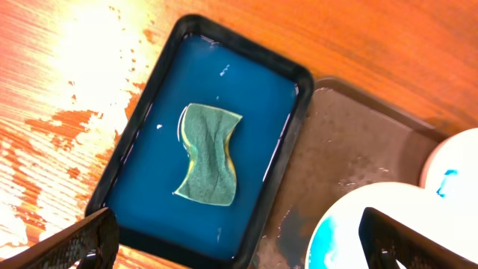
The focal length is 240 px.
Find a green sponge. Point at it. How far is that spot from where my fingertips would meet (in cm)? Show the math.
Where the fingertips would meet: at (236, 220), depth ≈ 9.5 cm
Green sponge: at (208, 122), depth ≈ 28.5 cm
Forward = object depth − fingertip depth = 28.5 − 9.5 = 19.0 cm
Right of the fingertips ≈ -3.6 cm
Down from the fingertips ≈ -4.8 cm
Distance = √(forward² + right² + down²) = √(19.0² + (-3.6)² + (-4.8)²) = 19.9 cm
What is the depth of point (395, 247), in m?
0.074
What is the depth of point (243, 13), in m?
0.340
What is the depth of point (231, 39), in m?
0.303
